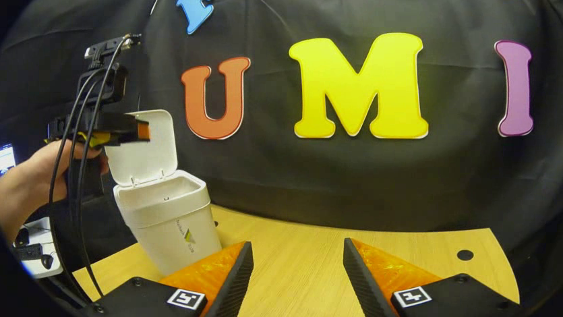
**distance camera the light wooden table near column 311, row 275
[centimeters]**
Depth: 47.5 cm.

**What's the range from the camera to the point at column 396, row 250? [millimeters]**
Estimated at 512 mm.

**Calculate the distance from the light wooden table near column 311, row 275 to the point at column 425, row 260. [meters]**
I get 0.320 m.

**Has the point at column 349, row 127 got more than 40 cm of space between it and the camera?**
Yes

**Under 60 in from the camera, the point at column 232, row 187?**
Yes

